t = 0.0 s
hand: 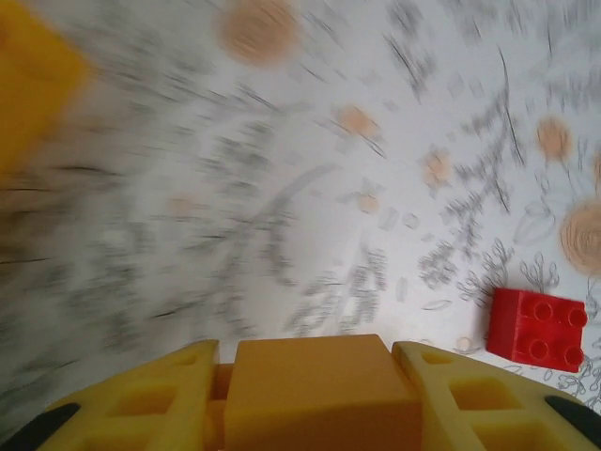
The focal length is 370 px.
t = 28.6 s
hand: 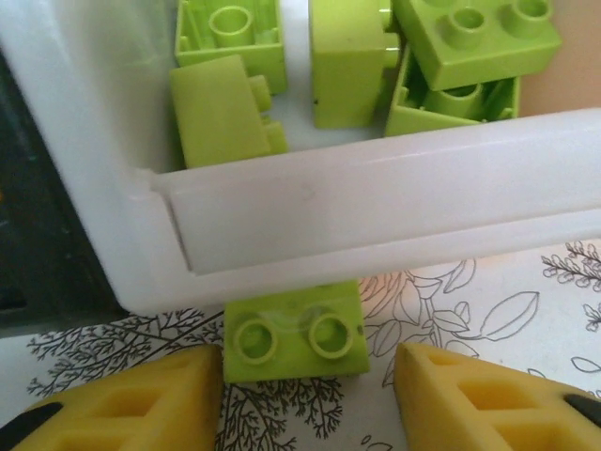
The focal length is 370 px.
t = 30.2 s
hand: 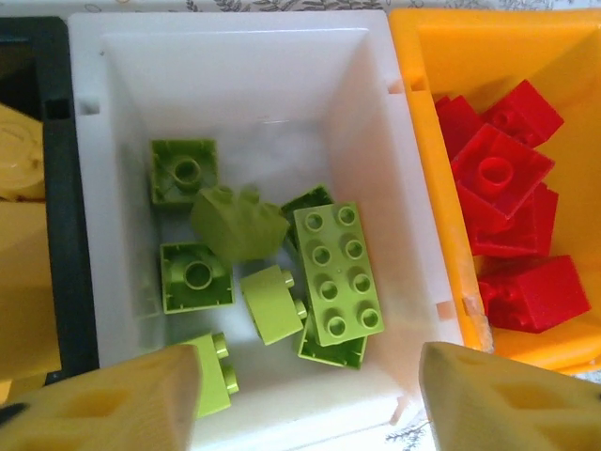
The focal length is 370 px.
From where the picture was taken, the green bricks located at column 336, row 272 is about 17 cm away.
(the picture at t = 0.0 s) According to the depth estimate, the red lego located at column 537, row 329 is 16 cm from the camera.
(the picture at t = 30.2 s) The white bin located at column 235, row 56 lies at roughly 15 cm from the camera.
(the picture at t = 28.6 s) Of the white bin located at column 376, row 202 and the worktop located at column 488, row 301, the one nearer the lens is the white bin.
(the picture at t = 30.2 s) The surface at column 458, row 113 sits 20 cm from the camera.
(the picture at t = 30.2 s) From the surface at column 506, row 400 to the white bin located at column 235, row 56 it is 14 cm.
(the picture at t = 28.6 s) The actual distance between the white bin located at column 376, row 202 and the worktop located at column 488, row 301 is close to 5 cm.
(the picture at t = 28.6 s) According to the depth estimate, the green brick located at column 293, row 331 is 8 cm from the camera.
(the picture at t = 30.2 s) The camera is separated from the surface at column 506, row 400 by 6 cm.
